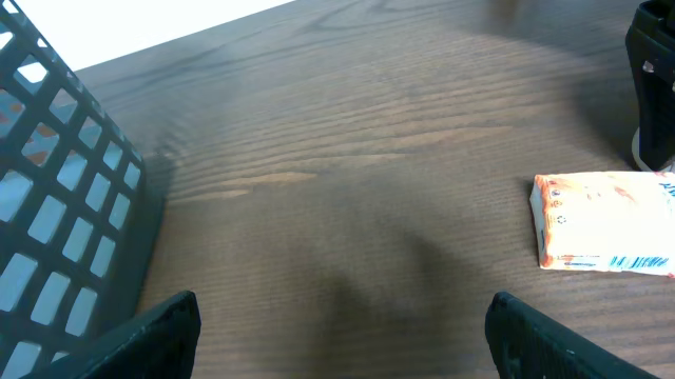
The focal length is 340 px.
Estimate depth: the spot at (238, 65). Approximately 16.6 in
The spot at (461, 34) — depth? Approximately 13.8 in
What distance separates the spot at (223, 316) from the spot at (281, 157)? Approximately 5.5 in
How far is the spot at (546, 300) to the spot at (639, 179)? Approximately 3.3 in
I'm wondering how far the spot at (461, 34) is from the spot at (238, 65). Approximately 10.2 in
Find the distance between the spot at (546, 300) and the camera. Approximately 7.4 in
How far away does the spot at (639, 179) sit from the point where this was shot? Approximately 7.4 in
